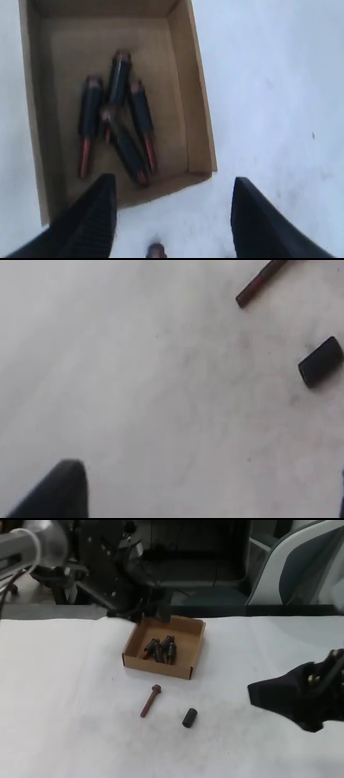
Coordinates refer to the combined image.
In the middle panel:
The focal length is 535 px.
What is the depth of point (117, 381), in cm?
40.5
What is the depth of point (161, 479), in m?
0.37
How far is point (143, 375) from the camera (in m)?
0.40
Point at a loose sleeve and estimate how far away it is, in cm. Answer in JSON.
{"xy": [319, 362], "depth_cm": 35.4}
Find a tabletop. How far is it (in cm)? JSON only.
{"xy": [39, 269], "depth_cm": 46.0}
